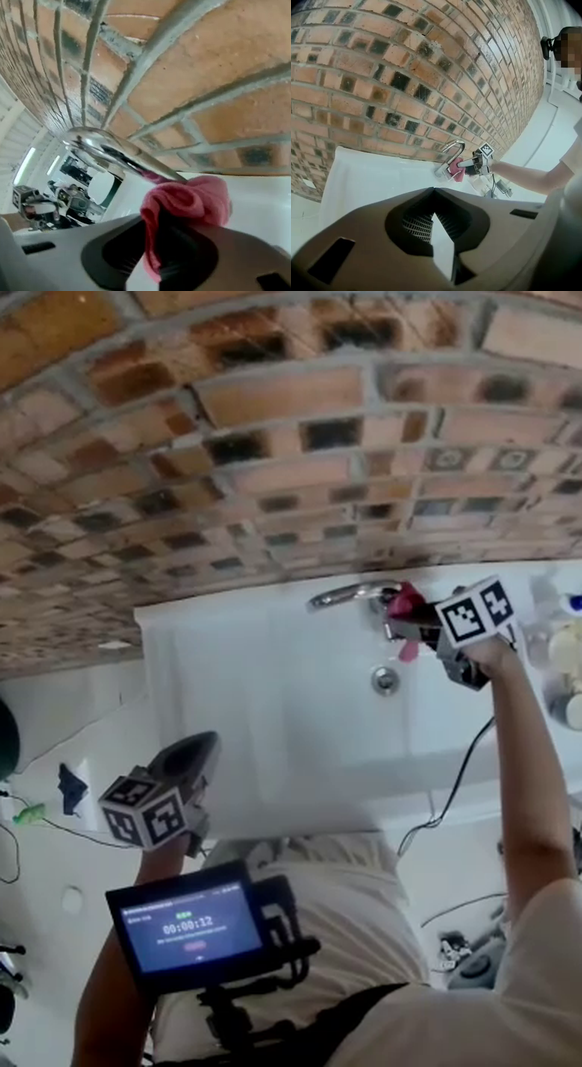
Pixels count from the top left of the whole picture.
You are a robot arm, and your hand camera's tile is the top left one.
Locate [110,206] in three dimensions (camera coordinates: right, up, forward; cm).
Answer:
(-18.8, -32.1, 50.9)

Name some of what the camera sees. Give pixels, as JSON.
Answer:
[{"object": "cloth", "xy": [189, 200]}]

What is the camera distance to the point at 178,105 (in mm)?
109

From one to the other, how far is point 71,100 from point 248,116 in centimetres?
32.1

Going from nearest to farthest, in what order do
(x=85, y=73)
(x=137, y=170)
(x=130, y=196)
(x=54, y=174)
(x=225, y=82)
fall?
1. (x=225, y=82)
2. (x=137, y=170)
3. (x=85, y=73)
4. (x=130, y=196)
5. (x=54, y=174)

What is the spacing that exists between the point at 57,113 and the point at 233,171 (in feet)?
2.026

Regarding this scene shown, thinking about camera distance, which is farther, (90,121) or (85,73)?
(90,121)

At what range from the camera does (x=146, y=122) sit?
0.163m

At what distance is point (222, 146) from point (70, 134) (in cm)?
18.3

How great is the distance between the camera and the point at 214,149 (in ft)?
0.432

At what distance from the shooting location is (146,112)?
0.474 feet

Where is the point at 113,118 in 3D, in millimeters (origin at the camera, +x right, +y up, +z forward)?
(-61, 52, 204)

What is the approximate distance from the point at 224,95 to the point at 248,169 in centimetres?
12.2

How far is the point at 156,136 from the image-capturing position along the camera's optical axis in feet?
0.591

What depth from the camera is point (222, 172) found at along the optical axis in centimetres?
16.2

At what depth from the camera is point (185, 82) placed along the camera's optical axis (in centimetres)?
8.5

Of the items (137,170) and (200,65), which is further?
(137,170)

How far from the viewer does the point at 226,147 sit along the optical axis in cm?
11.6
